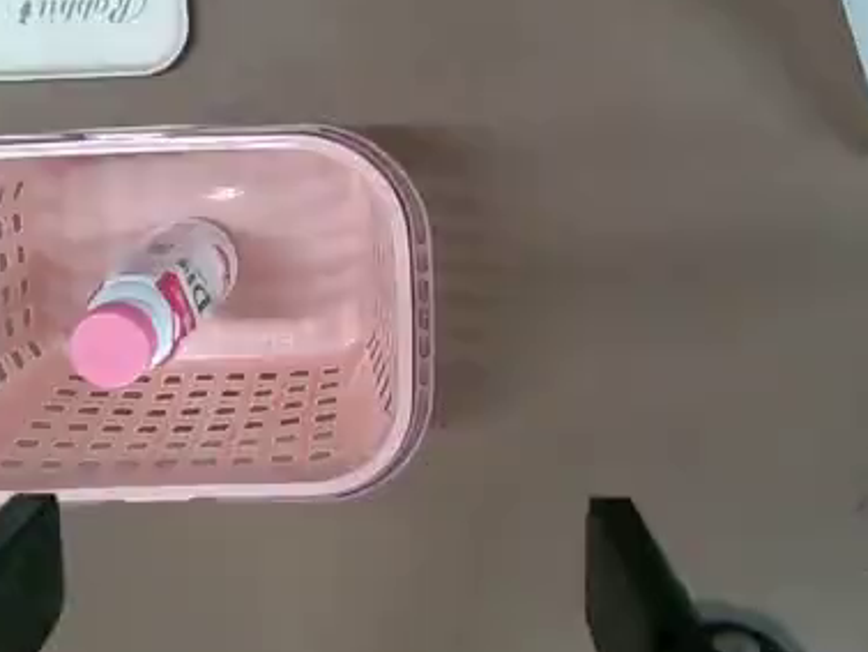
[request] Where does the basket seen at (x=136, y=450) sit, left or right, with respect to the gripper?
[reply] left
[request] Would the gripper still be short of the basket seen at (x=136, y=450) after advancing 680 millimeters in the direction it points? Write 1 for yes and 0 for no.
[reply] 0
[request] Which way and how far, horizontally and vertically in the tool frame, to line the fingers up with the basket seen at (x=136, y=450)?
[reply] left: 139 millimeters, then down: 131 millimeters
